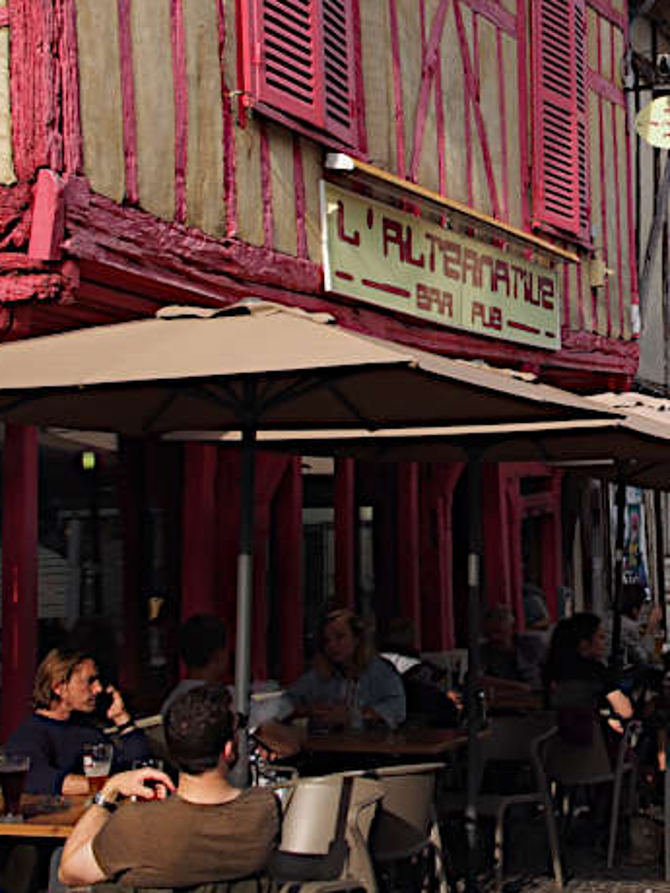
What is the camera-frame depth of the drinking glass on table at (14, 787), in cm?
544.1
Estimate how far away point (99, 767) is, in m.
5.949
